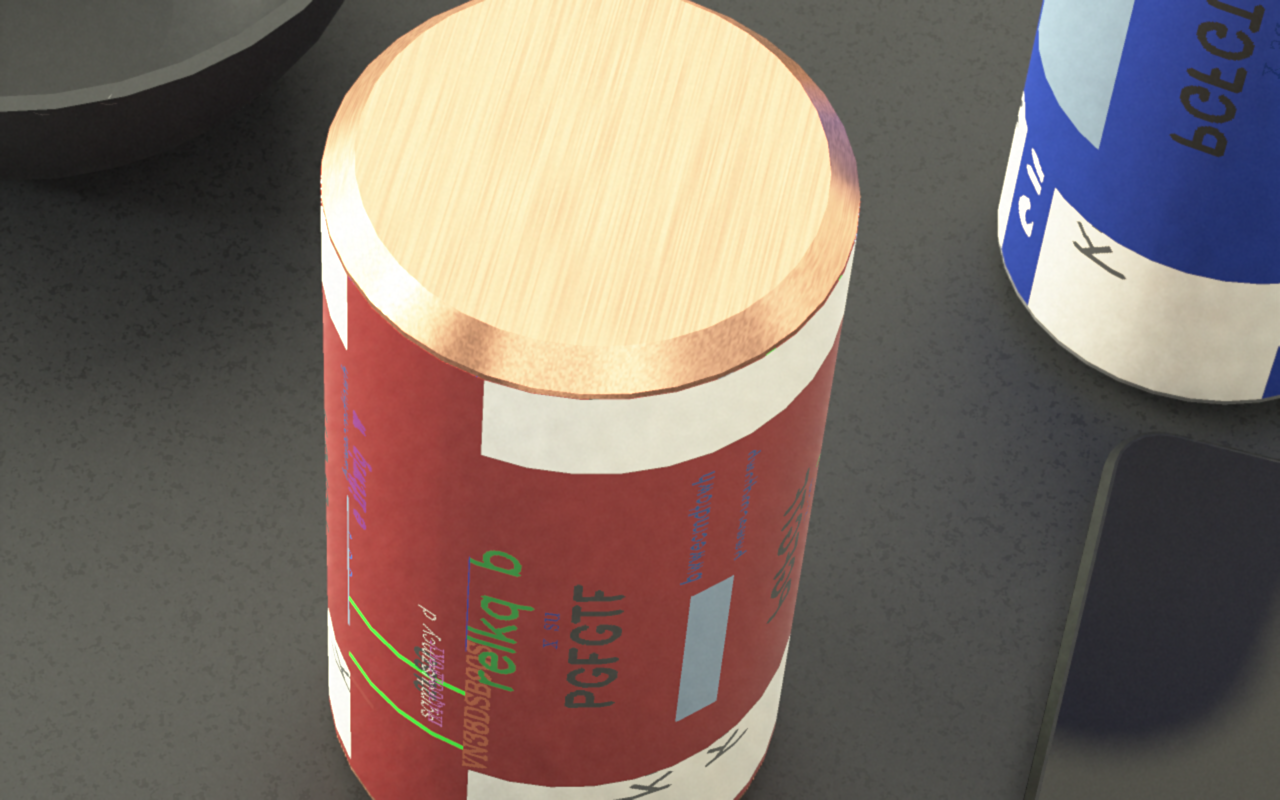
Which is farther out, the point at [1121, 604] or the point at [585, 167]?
point at [1121, 604]
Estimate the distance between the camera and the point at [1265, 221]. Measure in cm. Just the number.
53.8
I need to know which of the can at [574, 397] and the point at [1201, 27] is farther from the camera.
point at [1201, 27]
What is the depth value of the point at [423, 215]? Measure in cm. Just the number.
43.4
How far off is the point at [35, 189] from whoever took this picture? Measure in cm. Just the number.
59.1
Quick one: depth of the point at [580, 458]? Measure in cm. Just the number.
43.4
